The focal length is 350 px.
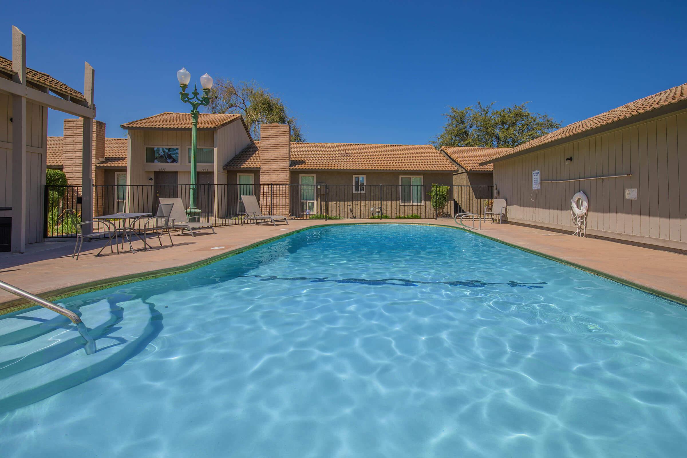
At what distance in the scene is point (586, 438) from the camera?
6.07ft

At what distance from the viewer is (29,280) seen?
4.02 metres

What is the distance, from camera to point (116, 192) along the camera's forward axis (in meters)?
17.5

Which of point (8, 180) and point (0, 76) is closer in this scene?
point (0, 76)

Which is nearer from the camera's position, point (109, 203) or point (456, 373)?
point (456, 373)

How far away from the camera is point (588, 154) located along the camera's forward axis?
8.84 metres

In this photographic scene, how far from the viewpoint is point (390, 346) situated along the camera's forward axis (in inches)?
118

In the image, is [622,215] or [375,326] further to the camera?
[622,215]

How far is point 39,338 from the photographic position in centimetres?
307

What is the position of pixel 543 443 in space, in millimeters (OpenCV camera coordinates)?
(1052, 1128, 1815)

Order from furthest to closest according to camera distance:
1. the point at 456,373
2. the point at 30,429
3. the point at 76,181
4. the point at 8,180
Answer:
the point at 76,181, the point at 8,180, the point at 456,373, the point at 30,429

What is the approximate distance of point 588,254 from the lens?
599cm

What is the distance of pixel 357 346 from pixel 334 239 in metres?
6.83

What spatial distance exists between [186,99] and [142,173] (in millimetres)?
9285

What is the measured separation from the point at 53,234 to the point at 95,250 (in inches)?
191

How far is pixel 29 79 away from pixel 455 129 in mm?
30411

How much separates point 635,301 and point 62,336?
5796mm

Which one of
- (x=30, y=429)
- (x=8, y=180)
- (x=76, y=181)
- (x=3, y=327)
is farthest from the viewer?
(x=76, y=181)

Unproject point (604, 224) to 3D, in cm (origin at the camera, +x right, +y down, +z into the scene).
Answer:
(625, -10, 827)

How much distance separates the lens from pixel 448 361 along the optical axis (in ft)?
9.08

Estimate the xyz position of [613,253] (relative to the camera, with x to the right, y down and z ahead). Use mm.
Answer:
(4829, 438, 6176)

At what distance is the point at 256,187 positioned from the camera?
17750 mm

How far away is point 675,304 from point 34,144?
11.0 meters
